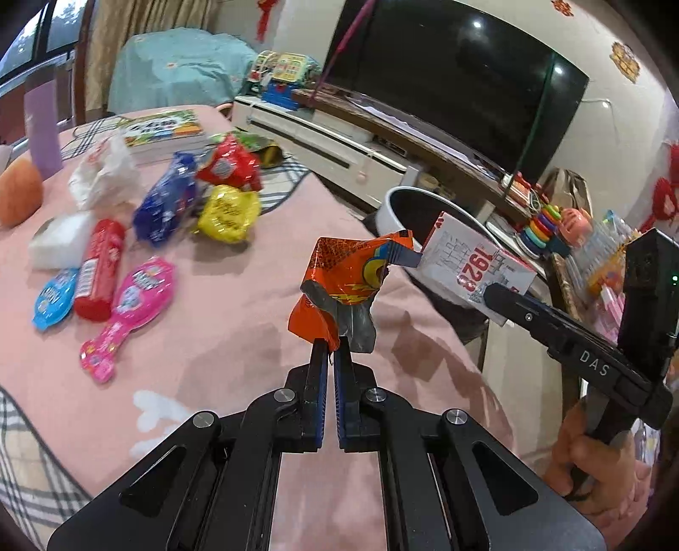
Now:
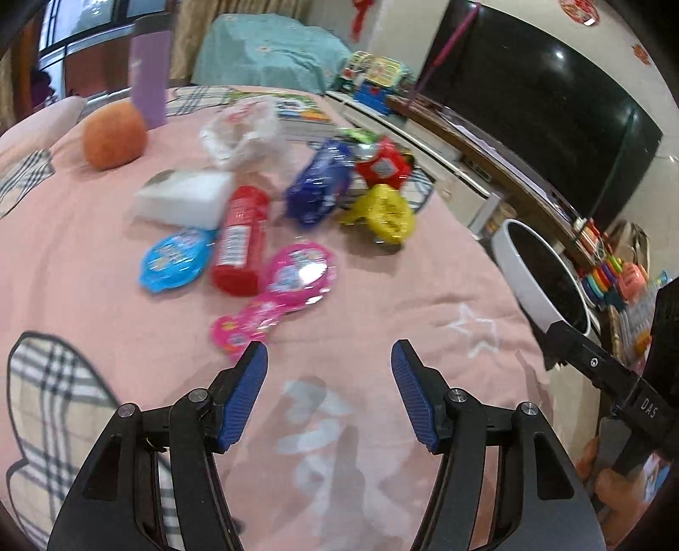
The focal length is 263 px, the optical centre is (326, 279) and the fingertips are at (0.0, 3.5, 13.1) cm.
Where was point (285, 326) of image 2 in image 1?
[133, 342]
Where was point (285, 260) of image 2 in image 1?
[130, 281]
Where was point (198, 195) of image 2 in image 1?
[63, 239]
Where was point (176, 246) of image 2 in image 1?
[54, 287]
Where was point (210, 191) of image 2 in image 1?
[71, 233]
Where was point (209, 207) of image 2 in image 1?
[70, 248]
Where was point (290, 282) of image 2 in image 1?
[130, 302]
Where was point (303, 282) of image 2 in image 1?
[141, 300]
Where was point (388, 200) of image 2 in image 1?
[222, 200]
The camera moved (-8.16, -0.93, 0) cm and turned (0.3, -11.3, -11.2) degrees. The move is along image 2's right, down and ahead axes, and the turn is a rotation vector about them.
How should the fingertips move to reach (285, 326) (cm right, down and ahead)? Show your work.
Match in image 1: (133, 342)
Lens distortion: too large to triangulate
Estimated depth ≈ 16.3 cm
Right of the camera = (x - centre x) × depth / focal length = (285 - 326) × 16.3 / 263 = -2.5 cm
Down from the camera = (y - centre y) × depth / focal length = (326 - 279) × 16.3 / 263 = 2.9 cm
From the fingertips = (right, down, depth) - fingertips = (-2.5, 2.9, 16.3) - (0.0, 3.5, 13.1) = (-2.5, -0.6, 3.2) cm
Between the fingers? no
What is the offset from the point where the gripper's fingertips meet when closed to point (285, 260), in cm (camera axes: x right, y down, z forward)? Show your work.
Match in image 1: (130, 281)
Lens distortion: too large to triangulate
Estimated depth ≈ 17.6 cm
Right of the camera = (x - centre x) × depth / focal length = (285 - 326) × 17.6 / 263 = -2.7 cm
Down from the camera = (y - centre y) × depth / focal length = (260 - 279) × 17.6 / 263 = -1.3 cm
From the fingertips = (right, down, depth) - fingertips = (-2.7, -1.3, 17.6) - (0.0, 3.5, 13.1) = (-2.7, -4.8, 4.5) cm
Between the fingers? no
